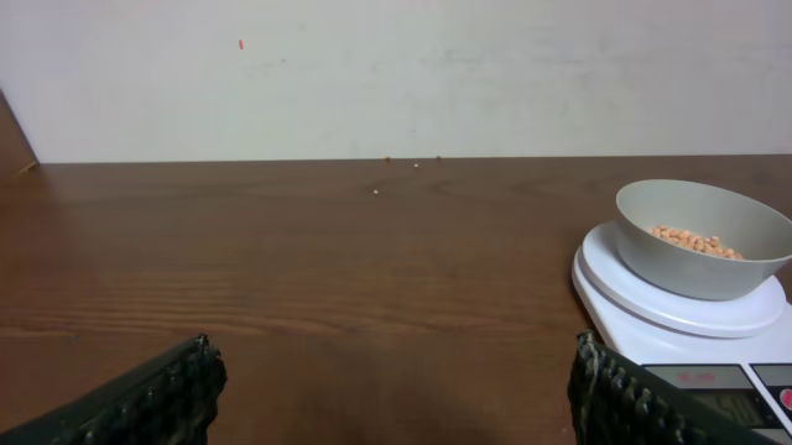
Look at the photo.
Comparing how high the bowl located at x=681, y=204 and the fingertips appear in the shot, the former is higher.
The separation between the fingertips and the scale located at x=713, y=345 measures 28 cm.
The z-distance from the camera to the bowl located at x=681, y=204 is 35 cm.
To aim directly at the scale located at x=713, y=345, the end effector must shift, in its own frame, down.
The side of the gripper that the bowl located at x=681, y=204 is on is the right.
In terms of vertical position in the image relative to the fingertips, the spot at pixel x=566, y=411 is further down.
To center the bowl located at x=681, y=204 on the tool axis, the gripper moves 25 cm to the right and 7 cm down.
